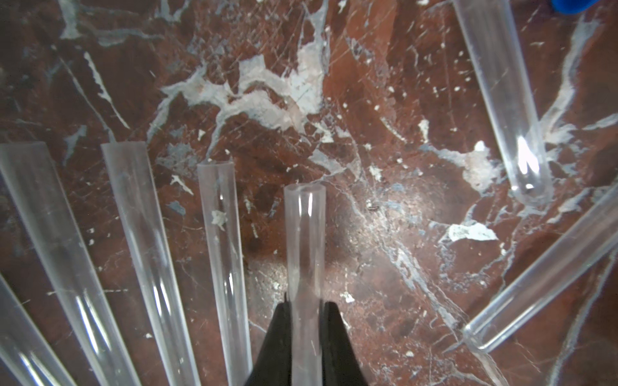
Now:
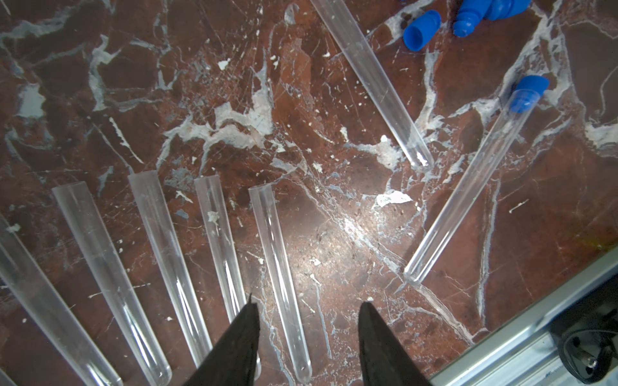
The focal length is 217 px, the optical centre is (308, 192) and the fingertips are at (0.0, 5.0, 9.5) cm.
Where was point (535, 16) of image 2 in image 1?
out of view
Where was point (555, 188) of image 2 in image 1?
out of view
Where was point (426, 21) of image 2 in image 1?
out of view
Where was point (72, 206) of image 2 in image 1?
[25, 173]
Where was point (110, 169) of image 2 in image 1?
[82, 129]
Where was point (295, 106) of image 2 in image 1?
[360, 77]
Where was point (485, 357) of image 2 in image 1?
out of view
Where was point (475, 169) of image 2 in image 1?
[602, 213]
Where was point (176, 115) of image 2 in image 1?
[182, 64]
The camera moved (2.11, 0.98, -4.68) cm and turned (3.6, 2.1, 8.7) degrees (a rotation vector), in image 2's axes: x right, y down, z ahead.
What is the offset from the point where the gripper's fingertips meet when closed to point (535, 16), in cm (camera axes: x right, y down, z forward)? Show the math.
Match in image 1: out of view, so can't triangulate
Depth by eye ~ 15.2 cm
Right of the camera ~ 15.9 cm
Down from the camera ~ -11.6 cm
From the fingertips = (right, down, depth) - fingertips = (15.9, -11.6, 15.2) - (0.0, 5.0, 9.5) = (15.9, -16.6, 5.7) cm
If I closed now, would that point be between the fingertips? no
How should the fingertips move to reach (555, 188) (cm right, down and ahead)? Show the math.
Match in image 1: out of view, so can't triangulate
Depth by eye ~ 17.5 cm
Right of the camera = (x - centre x) * depth / focal length = (555 - 308) * 17.5 / 217 = 19.9 cm
Down from the camera = (y - centre y) * depth / focal length = (188 - 192) * 17.5 / 217 = -0.3 cm
From the fingertips = (right, down, depth) - fingertips = (19.9, -0.3, 17.5) - (0.0, 5.0, 9.5) = (19.9, -5.3, 8.0) cm
If I closed now, would that point be between the fingertips? no
